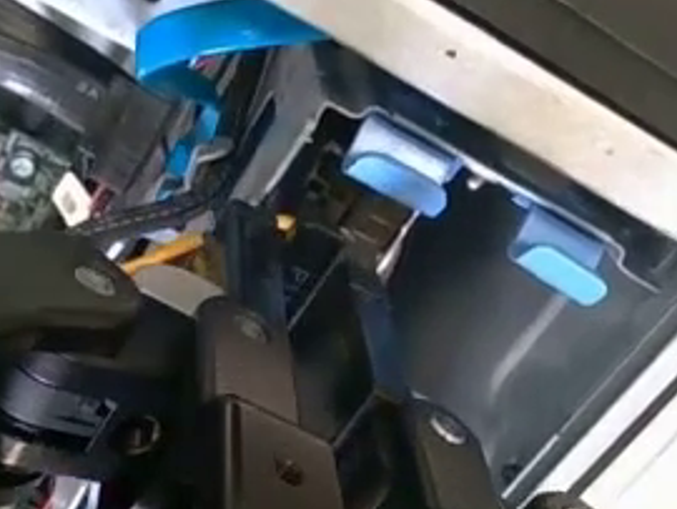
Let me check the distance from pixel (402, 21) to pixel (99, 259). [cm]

About 5.1 cm.

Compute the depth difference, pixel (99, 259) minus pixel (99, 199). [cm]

About -13.6 cm.

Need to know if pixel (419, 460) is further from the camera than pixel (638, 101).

No.

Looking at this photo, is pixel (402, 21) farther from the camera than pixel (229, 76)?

No.

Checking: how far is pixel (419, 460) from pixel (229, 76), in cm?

About 10.1 cm.

